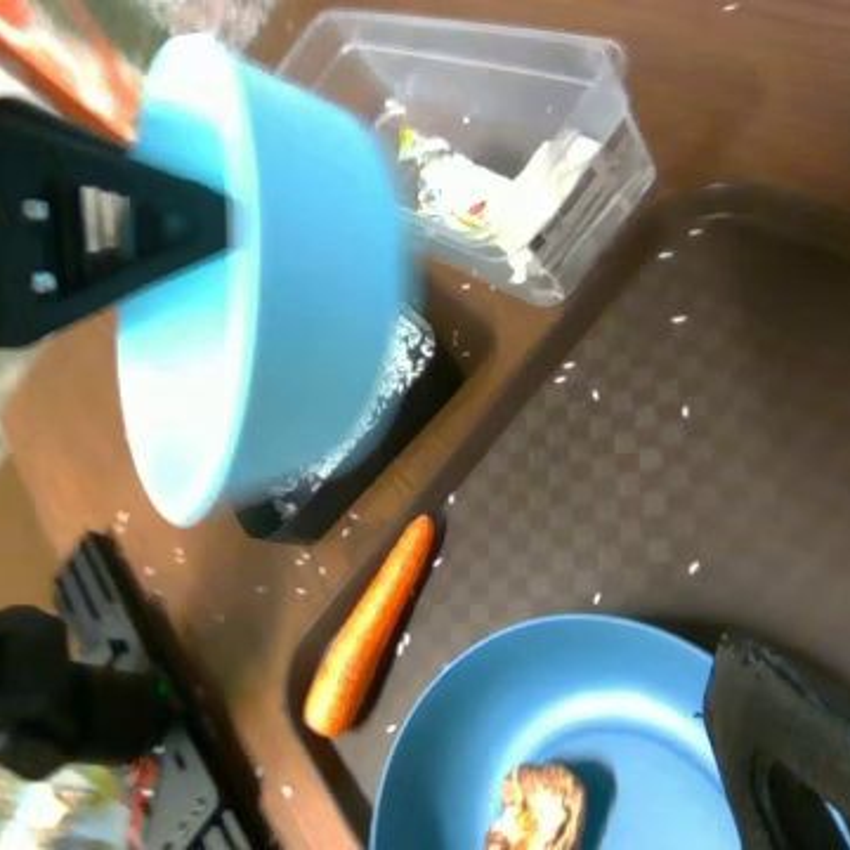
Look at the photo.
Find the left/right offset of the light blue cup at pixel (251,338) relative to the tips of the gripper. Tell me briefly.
My estimate is 1.6 cm to the left.
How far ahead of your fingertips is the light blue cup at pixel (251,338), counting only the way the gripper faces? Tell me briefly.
That'd be 7.0 cm.
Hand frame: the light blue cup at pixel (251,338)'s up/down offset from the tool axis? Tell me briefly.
That's 2.4 cm up, gripper frame.
